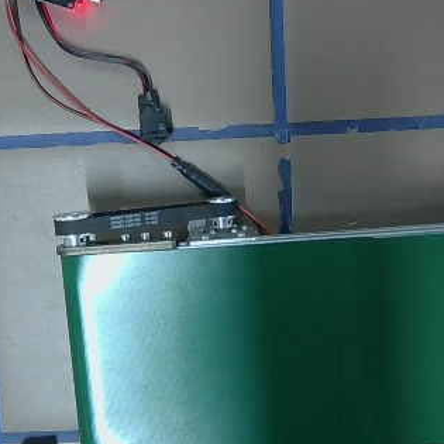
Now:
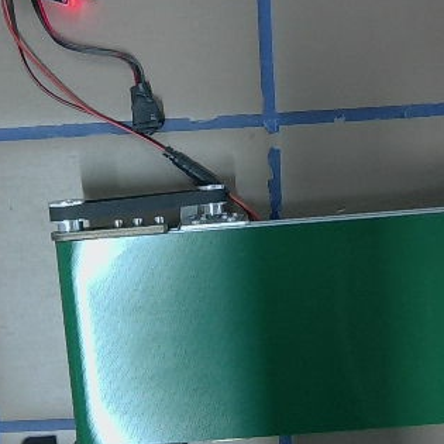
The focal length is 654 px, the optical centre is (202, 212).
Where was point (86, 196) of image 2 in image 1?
[92, 208]
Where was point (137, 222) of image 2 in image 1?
[145, 236]
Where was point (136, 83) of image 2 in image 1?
[143, 92]
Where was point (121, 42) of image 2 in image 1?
[129, 49]
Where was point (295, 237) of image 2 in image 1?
[306, 254]
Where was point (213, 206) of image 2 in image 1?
[222, 220]
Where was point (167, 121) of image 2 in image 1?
[175, 131]
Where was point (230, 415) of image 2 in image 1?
[237, 433]
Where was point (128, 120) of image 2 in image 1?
[136, 129]
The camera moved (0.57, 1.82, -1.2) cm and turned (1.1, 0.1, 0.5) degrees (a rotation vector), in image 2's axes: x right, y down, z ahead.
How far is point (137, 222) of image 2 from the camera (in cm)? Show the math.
Match in image 1: (145, 236)
Lens distortion: small
With the camera's turn undone = (145, 236) rotated by (-1.1, -0.1, -0.5) degrees = (144, 249)
Shift in y = 249 − 222 = 27 px
Pixels from centre = 249 − 212 = 37 px
Depth = (focal length × move down − pixels from centre × move ahead) ÷ shift = (654 × 1.82 − 37 × (-1.2)) ÷ 27 = (1190.28 − (-44.4)) ÷ 27 = 1234.68 ÷ 27 = 45.7 cm
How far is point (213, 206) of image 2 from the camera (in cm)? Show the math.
Match in image 1: (222, 220)
Lens distortion: small
With the camera's turn undone = (222, 220) rotated by (-1.1, -0.1, -0.5) degrees = (221, 232)
Shift in y = 232 − 206 = 26 px
Pixels from centre = 232 − 212 = 20 px
Depth = (focal length × move down − pixels from centre × move ahead) ÷ shift = (654 × 1.82 − 20 × (-1.2)) ÷ 26 = (1190.28 − (-24)) ÷ 26 = 1214.28 ÷ 26 = 46.7 cm
